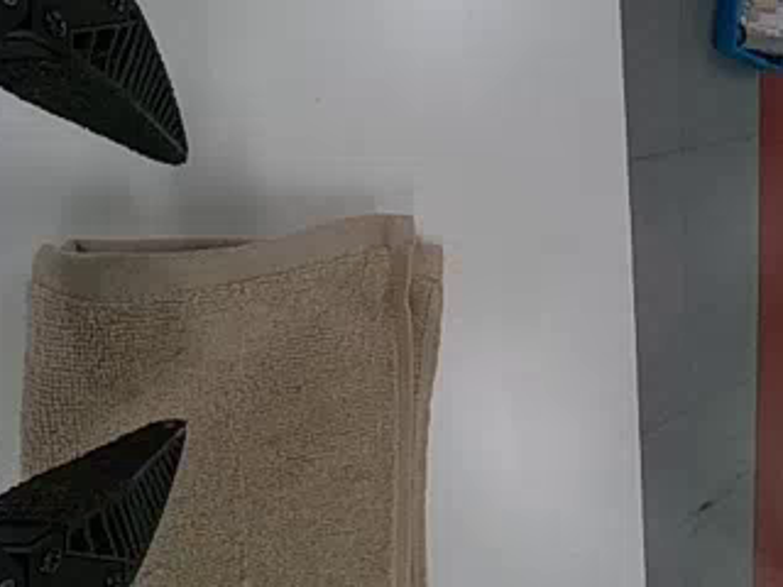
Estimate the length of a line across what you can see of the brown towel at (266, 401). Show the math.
Physical size ≈ 16.5 cm
Endpoints: (25, 401), (429, 401)
Size in pixels = 429 - 25 = 404 px
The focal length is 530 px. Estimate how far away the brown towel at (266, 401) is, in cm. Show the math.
Distance = focal length · physical size / size in pixels = 530 · 16.5 / 404 = 21.6 cm
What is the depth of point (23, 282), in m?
0.185
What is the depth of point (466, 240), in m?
0.265
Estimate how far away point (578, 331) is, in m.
0.310
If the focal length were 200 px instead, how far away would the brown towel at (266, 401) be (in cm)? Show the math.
Distance = focal length · physical size / size in pixels = 200 · 16.5 / 404 = 8.2 cm
